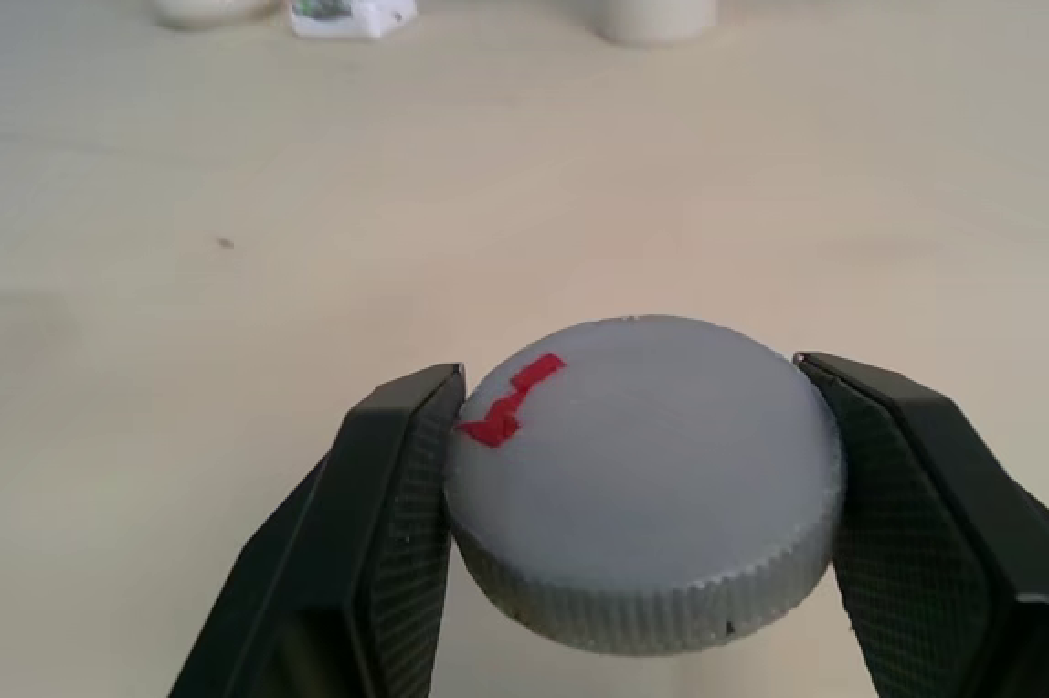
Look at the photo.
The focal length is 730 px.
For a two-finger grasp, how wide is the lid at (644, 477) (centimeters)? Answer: 4.4 centimeters
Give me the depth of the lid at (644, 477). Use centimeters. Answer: 7.8 centimeters
